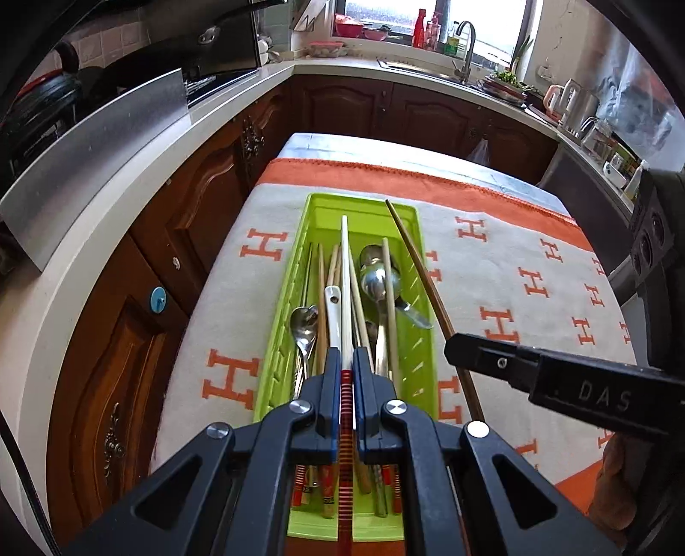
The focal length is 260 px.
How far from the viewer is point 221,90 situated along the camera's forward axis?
0.41 metres

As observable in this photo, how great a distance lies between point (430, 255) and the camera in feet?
0.95

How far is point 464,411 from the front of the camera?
0.19m

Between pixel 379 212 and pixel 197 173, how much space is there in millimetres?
306

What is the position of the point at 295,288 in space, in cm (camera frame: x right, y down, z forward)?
(-4.0, -0.2, 22.7)

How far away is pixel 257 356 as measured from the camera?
0.682ft

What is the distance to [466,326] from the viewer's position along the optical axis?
24.2cm

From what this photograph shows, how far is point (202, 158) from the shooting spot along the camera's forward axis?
0.35 m

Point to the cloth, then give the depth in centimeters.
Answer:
[513, 265], 29.9 centimeters

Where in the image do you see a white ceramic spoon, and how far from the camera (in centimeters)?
(332, 317), 14.1 centimeters

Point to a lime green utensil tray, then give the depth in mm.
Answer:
(364, 205), 272 mm

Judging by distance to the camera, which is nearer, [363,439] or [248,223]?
[363,439]

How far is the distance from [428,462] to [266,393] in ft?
0.42

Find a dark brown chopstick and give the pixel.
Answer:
(417, 265)

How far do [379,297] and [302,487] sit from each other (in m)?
0.17

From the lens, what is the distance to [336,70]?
2.140 feet

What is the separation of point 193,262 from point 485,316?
17.21 inches

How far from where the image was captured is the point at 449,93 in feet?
2.20

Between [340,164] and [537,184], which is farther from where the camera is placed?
[537,184]

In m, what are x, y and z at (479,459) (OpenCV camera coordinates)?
(0.036, 0.044, 0.051)

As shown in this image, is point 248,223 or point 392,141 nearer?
point 248,223
